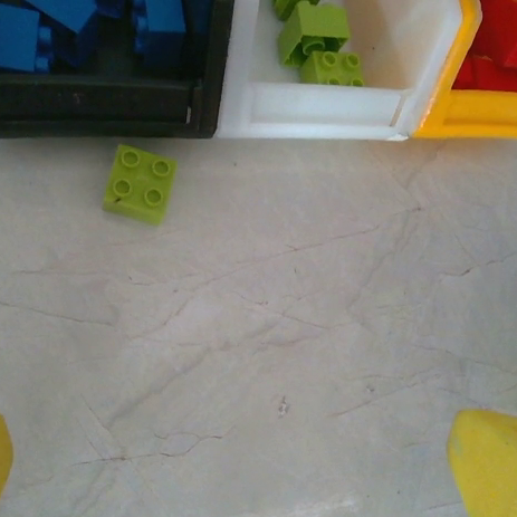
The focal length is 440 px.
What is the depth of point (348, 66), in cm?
26.2
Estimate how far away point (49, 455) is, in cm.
21.0
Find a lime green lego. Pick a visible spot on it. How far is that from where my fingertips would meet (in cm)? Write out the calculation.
Where the fingertips would meet: at (228, 435), depth ≈ 9.3 cm
Lime green lego: at (140, 184), depth ≈ 22.3 cm
Ahead = object depth − fingertip depth = 22.3 − 9.3 = 13.0 cm
Right of the fingertips ≈ -4.4 cm
Down from the fingertips ≈ -7.8 cm
Distance = √(ahead² + right² + down²) = √(13.0² + (-4.4)² + (-7.8)²) = 15.8 cm
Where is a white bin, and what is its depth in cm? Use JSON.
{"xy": [401, 38], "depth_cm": 24.7}
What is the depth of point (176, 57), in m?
0.245
